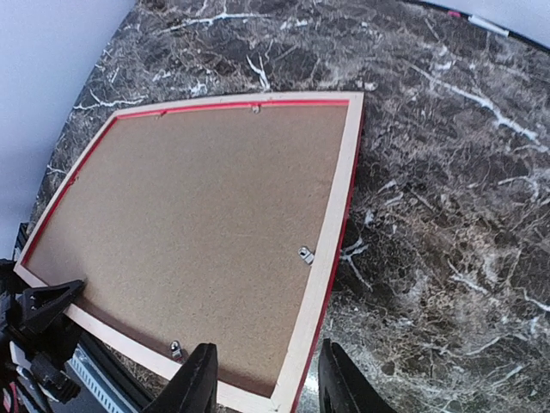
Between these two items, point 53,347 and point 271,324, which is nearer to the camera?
point 271,324

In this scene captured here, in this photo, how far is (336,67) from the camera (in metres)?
0.353

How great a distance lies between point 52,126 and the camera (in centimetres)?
60.0

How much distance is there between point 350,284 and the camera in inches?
11.92

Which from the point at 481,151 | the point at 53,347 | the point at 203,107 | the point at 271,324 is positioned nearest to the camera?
the point at 271,324

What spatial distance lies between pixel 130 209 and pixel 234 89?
224 millimetres

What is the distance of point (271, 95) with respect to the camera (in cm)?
35.3

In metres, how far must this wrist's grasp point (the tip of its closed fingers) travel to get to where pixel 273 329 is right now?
0.117

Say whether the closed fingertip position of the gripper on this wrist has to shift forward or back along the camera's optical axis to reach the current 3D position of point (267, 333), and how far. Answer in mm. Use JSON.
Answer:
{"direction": "forward", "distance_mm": 110}

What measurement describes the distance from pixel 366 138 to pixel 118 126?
398mm

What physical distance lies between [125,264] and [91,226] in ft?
0.319

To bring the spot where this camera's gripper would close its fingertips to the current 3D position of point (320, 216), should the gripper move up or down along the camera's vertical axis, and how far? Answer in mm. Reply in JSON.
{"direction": "up", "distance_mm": 44}

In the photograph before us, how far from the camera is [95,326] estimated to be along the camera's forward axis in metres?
0.239

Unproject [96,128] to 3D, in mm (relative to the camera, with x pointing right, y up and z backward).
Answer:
(-354, 162, -526)

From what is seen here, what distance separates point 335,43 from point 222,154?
0.225 metres

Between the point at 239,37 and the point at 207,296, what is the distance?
398 millimetres

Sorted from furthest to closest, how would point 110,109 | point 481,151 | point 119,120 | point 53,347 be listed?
point 110,109, point 119,120, point 481,151, point 53,347

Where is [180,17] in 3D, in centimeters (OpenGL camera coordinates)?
(-17.6, 38.5, -49.8)

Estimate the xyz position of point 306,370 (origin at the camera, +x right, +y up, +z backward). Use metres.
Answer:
(0.026, -0.109, -0.175)

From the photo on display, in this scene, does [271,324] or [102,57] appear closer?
[271,324]

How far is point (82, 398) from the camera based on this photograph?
16.69 inches

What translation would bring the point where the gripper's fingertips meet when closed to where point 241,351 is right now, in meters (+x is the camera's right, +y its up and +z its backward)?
(-0.019, -0.055, -0.107)

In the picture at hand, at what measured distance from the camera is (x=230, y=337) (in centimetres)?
21.0

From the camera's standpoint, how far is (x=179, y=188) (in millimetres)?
315

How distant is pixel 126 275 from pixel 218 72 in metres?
0.326

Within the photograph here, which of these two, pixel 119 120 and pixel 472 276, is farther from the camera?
pixel 119 120

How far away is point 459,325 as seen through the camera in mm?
249
